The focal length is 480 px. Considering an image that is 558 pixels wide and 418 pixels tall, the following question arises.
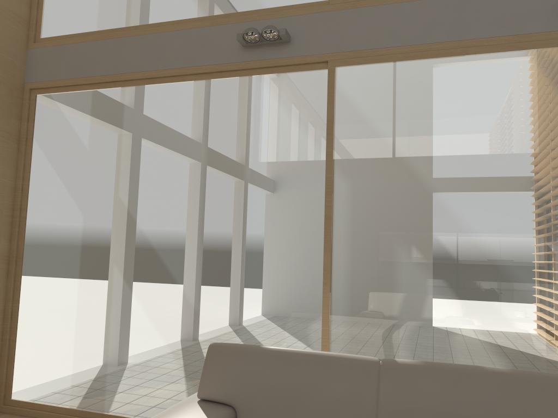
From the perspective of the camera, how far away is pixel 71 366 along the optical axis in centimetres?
371

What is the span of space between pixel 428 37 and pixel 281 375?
227cm

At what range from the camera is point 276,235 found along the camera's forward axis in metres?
3.32

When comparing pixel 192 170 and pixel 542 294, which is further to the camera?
pixel 192 170

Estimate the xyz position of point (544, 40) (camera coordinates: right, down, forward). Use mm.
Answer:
(1594, -1017, 2906)

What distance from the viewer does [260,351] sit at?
241 centimetres

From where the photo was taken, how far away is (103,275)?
3.71 m

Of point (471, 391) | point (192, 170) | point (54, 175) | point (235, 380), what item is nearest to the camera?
point (471, 391)

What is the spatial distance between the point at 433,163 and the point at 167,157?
1.91 meters

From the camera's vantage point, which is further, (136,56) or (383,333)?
(136,56)

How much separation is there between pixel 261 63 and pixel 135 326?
2130 mm

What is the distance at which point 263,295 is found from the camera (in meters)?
3.30

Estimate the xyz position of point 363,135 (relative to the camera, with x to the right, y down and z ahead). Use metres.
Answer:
(0.56, -0.49, 3.18)

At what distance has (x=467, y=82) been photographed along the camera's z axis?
301cm

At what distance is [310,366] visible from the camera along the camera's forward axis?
2302 millimetres

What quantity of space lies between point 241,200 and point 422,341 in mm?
1512

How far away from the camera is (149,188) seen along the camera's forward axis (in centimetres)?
366

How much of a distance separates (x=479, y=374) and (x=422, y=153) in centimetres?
144

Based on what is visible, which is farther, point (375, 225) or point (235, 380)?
point (375, 225)

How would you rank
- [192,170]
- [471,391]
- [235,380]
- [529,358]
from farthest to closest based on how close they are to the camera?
[192,170] → [529,358] → [235,380] → [471,391]

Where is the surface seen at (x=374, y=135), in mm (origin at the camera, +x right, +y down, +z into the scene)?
(622, -483, 3159)

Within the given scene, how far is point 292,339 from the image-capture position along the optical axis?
10.5ft

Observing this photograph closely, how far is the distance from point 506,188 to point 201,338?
2234mm
